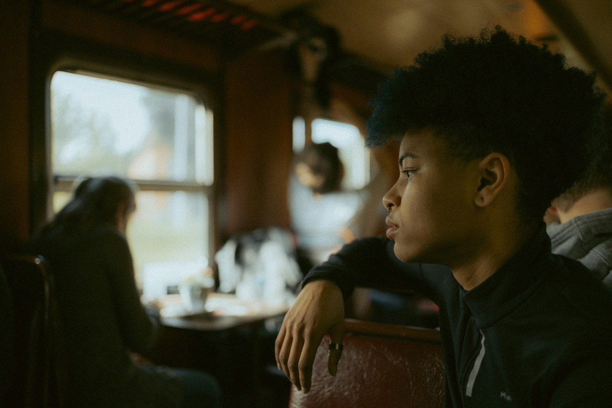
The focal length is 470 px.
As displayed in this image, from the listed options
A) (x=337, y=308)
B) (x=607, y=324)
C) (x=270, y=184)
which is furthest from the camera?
(x=270, y=184)

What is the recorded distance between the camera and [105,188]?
2.16 m

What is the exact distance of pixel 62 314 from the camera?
1857 millimetres

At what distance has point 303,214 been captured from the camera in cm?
446

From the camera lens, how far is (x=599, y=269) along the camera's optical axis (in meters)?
1.02

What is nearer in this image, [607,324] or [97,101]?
[607,324]

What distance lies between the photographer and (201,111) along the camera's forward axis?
366 cm

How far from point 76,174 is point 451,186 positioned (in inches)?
104

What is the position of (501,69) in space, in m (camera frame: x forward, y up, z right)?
(0.81, 0.23, 0.33)

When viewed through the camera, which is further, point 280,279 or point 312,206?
point 312,206

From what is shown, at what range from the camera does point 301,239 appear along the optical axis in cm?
439

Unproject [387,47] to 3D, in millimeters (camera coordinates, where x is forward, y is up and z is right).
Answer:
(4465, 1482, 769)

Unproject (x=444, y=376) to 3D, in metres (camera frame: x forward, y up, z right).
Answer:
(0.97, -0.35, 0.29)

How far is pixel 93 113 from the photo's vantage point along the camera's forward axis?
9.96 ft

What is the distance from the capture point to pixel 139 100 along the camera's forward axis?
3293 mm

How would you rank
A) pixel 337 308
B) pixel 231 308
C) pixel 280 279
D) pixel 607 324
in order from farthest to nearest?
1. pixel 280 279
2. pixel 231 308
3. pixel 337 308
4. pixel 607 324

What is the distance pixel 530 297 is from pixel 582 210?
1.87 feet

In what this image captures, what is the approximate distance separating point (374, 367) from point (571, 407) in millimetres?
477

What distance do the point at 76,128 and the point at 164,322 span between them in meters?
1.42

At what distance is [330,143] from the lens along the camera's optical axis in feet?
13.3

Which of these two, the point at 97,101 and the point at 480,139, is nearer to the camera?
the point at 480,139

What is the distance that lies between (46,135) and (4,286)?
130cm

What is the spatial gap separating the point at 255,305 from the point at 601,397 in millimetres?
2246
